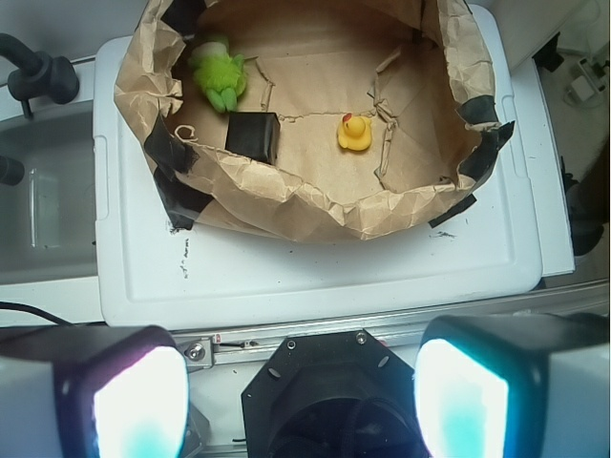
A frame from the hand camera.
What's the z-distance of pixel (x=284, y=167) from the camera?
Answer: 0.298 m
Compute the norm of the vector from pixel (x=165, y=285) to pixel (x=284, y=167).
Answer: 0.160 m
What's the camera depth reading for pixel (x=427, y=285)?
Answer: 0.293 m
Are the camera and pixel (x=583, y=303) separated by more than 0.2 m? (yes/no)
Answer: yes
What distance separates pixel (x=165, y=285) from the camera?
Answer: 0.299 m
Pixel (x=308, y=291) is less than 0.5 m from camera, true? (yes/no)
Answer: yes
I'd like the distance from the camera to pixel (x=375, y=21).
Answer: 0.286 m
